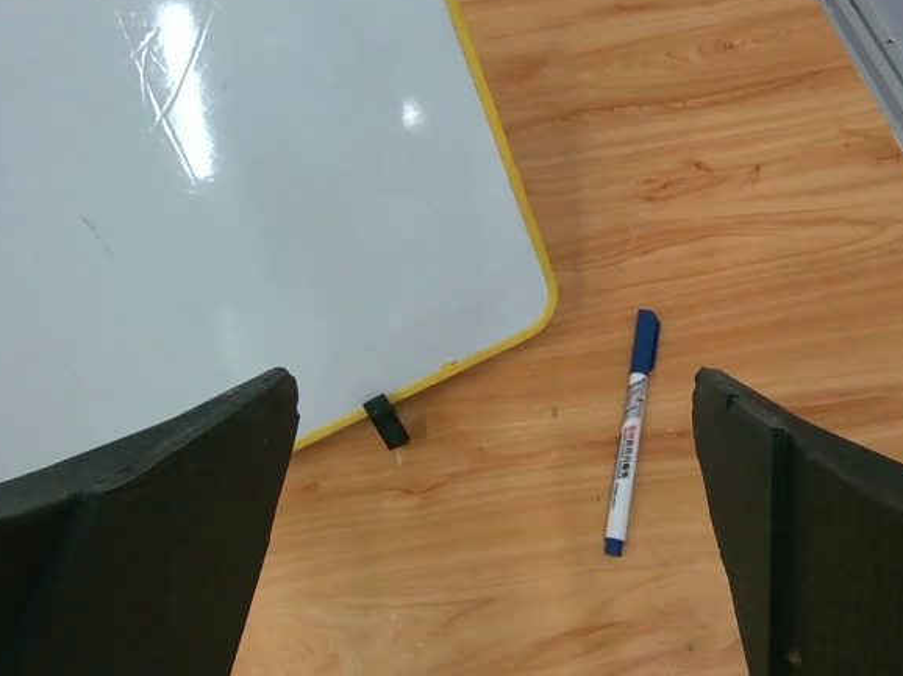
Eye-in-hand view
Query: Which direction of camera yaw, right or left, would take the whiteboard at pixel (x=192, y=188) farther from the middle of the image?
Result: right
Query: Which edge of the photo, right or left, is the whiteboard at pixel (x=192, y=188) farther from?
Result: right
